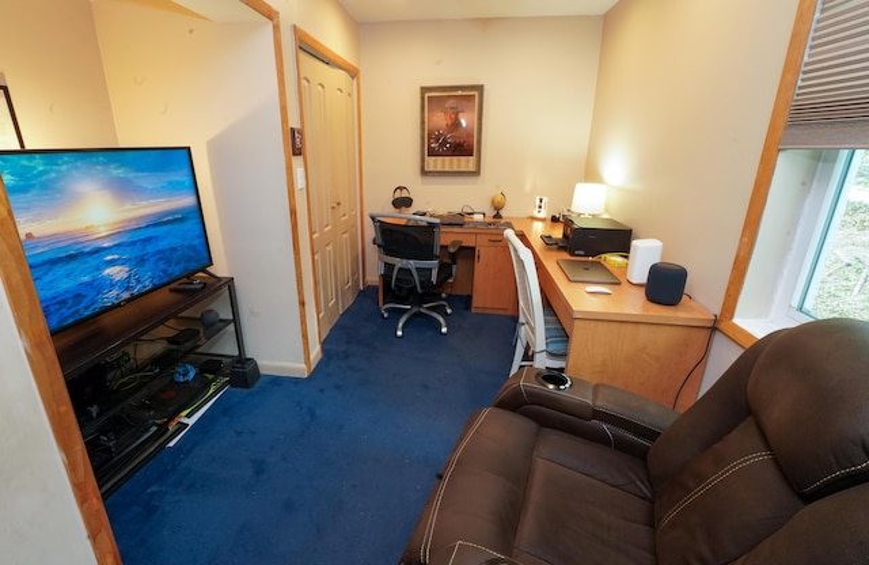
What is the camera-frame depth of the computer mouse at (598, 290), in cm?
178.7
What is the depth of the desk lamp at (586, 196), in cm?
284.4
